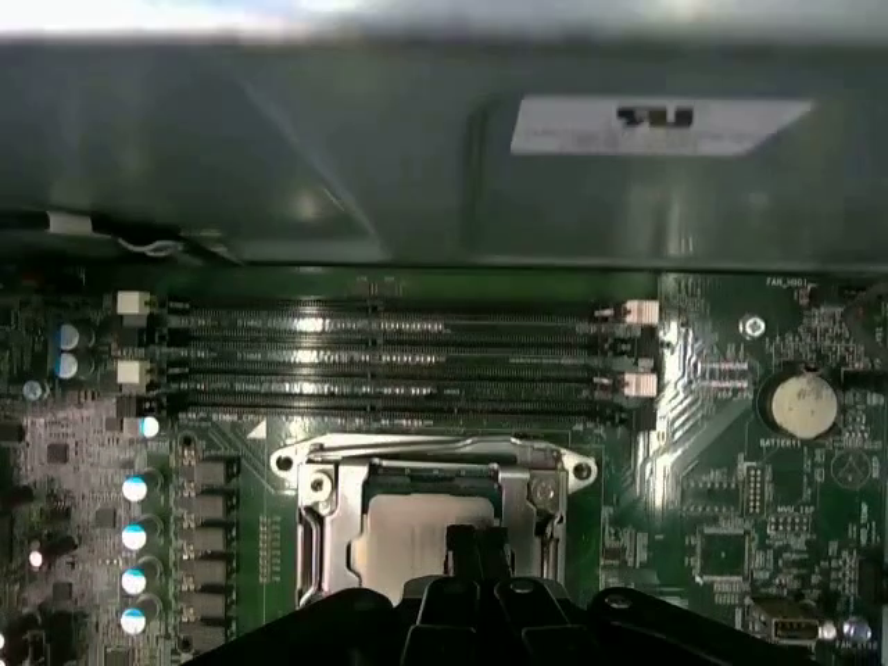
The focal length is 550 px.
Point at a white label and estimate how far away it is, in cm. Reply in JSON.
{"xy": [557, 125], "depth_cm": 6.5}
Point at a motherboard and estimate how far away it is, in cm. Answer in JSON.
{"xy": [716, 401], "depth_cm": 17.2}
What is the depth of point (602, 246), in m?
0.14
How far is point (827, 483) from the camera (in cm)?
17.2
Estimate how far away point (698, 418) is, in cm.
17.2
